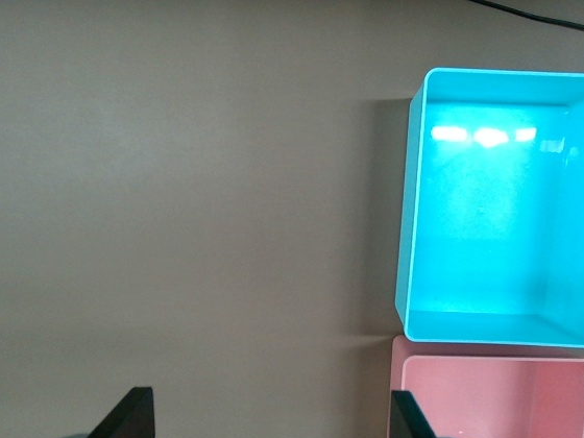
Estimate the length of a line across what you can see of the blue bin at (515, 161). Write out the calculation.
Physical size ≈ 32.4 cm
Edges: (503, 343), (524, 72)
Size in the image = √((524 - 503)² + (343 - 72)²) = 272 px
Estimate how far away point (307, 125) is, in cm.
55.4
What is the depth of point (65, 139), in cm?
55.8
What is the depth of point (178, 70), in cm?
54.5
